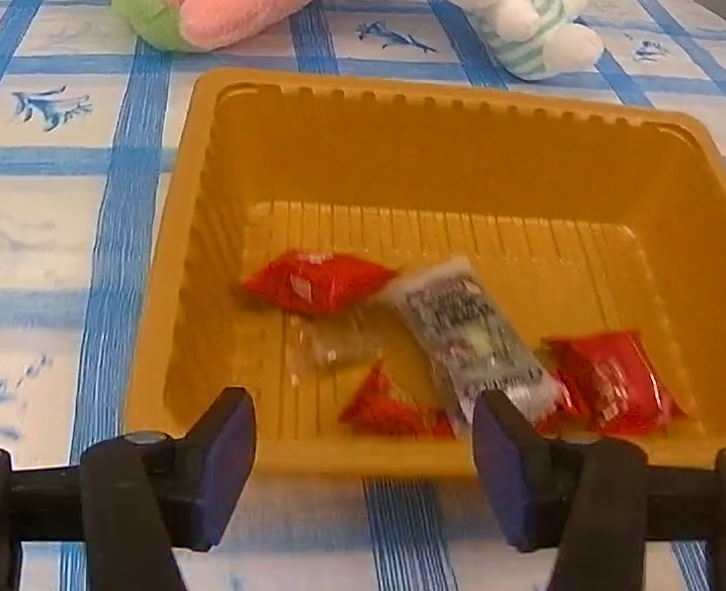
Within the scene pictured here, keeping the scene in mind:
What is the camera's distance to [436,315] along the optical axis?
32.1 cm

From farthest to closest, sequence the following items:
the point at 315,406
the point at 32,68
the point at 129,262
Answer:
the point at 32,68 > the point at 129,262 > the point at 315,406

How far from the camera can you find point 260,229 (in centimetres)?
37.4

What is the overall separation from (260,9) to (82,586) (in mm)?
327

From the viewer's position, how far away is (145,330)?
24.7 centimetres

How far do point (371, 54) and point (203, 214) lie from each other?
0.886ft

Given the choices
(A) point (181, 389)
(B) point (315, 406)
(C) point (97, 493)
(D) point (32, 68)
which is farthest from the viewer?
(D) point (32, 68)

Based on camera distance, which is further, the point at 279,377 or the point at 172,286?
the point at 279,377

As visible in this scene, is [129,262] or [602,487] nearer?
[602,487]

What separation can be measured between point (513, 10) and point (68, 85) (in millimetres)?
296

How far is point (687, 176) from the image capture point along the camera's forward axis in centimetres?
37.0

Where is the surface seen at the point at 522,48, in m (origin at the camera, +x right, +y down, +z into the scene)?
(0.109, -0.168, 0.490)

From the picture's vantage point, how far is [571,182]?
391 mm

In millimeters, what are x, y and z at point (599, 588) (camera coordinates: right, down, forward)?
(23, 29, 68)

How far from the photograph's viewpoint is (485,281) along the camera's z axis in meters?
0.370

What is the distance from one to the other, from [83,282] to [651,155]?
299 mm

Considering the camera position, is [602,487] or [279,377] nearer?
[602,487]

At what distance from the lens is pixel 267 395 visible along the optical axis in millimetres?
310

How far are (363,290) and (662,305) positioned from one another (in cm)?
16.2

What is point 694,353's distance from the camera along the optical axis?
0.344m

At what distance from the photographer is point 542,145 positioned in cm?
37.7

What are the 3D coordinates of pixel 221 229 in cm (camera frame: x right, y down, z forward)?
(-6.2, -2.9, 32.9)

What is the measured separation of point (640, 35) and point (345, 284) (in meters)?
0.448
